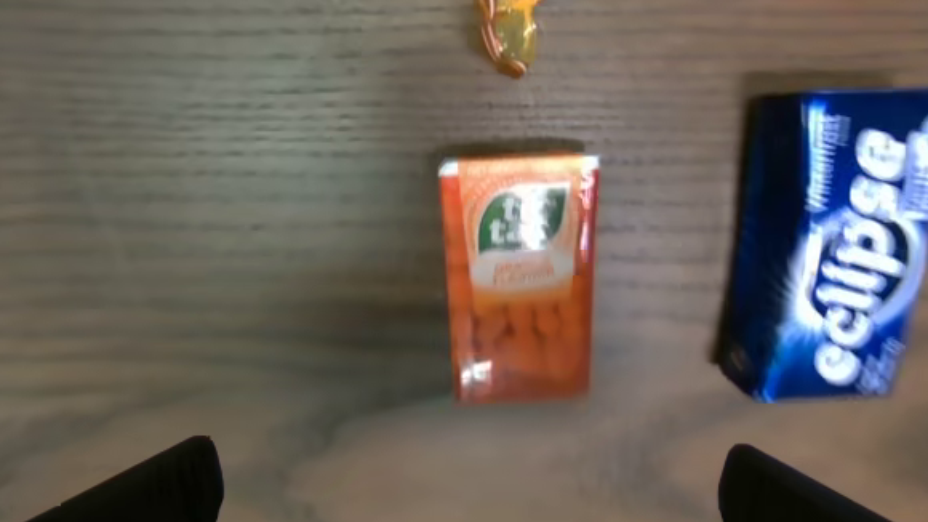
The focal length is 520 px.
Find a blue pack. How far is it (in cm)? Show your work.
Location: (839, 240)
Edges: (812, 398), (855, 90)
Span in pixels = √((855 - 812)² + (398 - 90)²) = 311 px
Physical span ≈ 7.3 cm
Distance = focal length × physical span / span in pixels = 520 × 7.3 / 311 = 12.2 cm
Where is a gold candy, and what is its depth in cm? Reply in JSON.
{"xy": [511, 34], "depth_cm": 12.1}
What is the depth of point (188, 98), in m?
0.12
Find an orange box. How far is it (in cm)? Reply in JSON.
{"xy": [519, 273], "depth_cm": 12.4}
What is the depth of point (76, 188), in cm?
12.7
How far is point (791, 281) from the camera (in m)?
0.12
